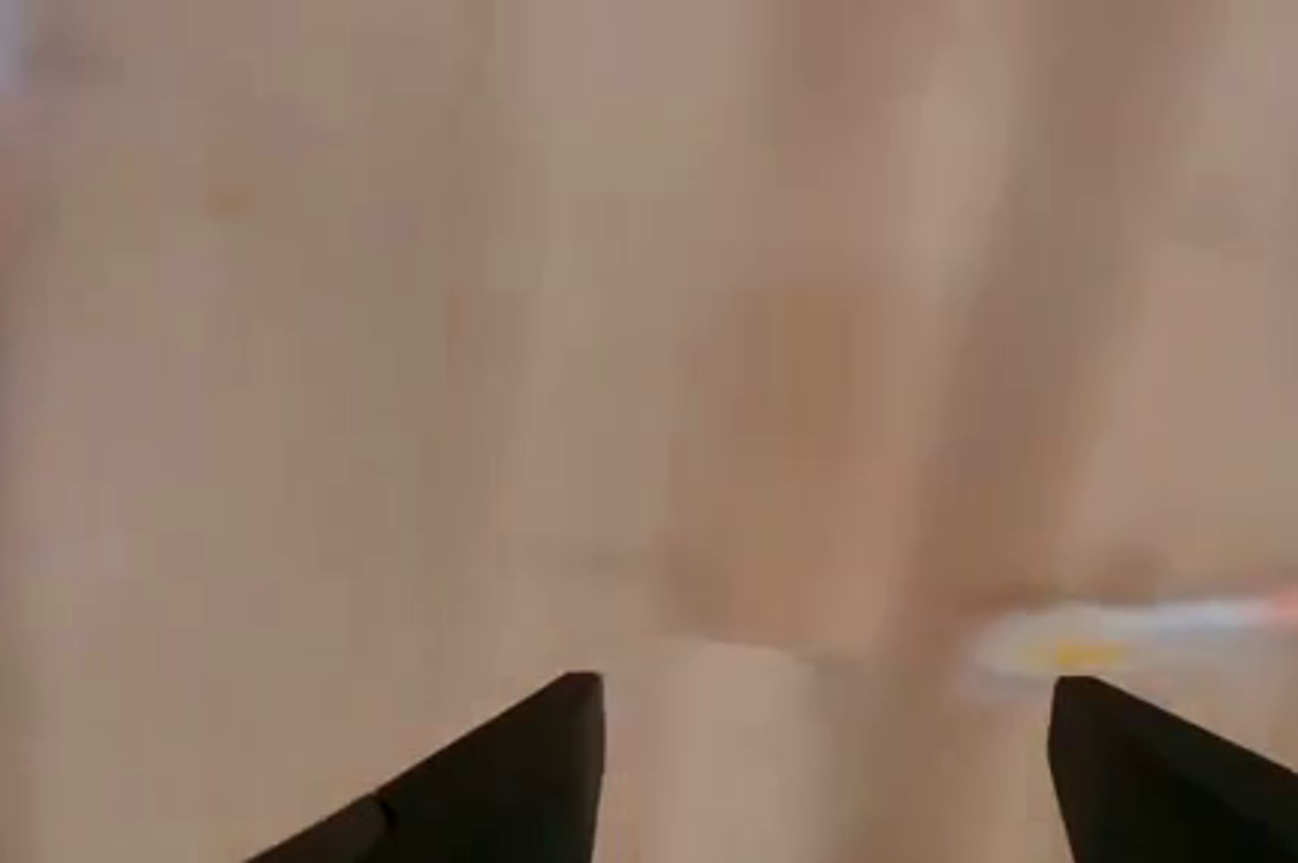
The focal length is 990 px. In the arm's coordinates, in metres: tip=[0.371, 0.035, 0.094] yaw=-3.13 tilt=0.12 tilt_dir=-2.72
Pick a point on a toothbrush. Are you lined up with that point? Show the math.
Toothbrush: at (1070, 638)
Spot straight below the gripper: (731, 484)
Gap right in the image ≈ 0.080 m
Gap up in the image ≈ -0.038 m
Image right, in the arm's axes = (cos(yaw), sin(yaw)) = (cos(-3.13), sin(-3.13)) = (-1.000, -0.012)
Image up, in the arm's axes = (-sin(yaw), cos(yaw)) = (0.012, -1.000)
Move = gap right · image right + gap up · image up = 0.080 · (-1.000, -0.012) + (-0.038) · (0.012, -1.000) = (-0.080, 0.037) m
New position = tip + move = (0.371, 0.035) + (-0.080, 0.037) = (0.291, 0.072) m
Distance to move = √((-0.080)² + 0.037²) = 0.088 m
Lined up (within 0.02 m)? 0.088 ≥ 0.02, so no
